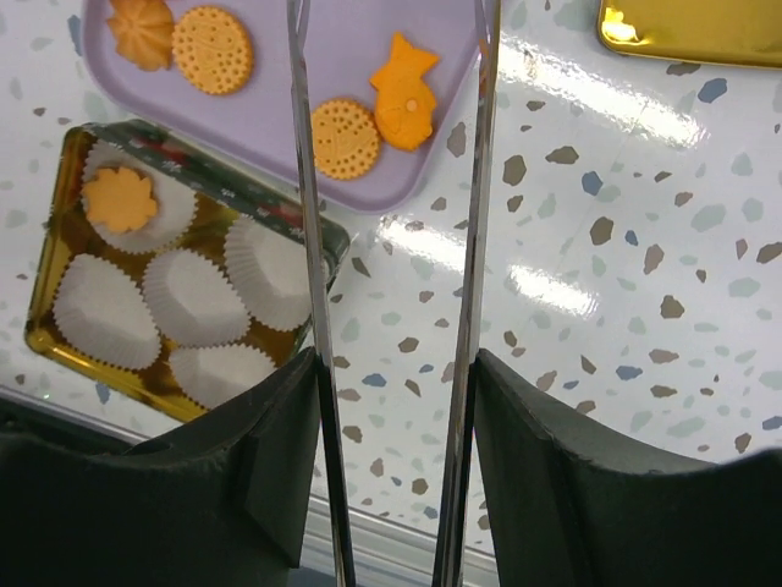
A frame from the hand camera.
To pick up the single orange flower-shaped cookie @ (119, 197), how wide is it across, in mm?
To grasp the single orange flower-shaped cookie @ (119, 197), the gripper must open about 43 mm.
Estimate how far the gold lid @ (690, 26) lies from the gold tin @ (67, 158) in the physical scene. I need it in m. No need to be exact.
The distance separating the gold tin @ (67, 158) and the gold lid @ (690, 26) is roughly 0.36 m.
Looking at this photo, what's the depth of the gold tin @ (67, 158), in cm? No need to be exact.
The depth of the gold tin @ (67, 158) is 28 cm.
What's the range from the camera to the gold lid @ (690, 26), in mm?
Relative to the camera, the gold lid @ (690, 26) sits at a depth of 262 mm.
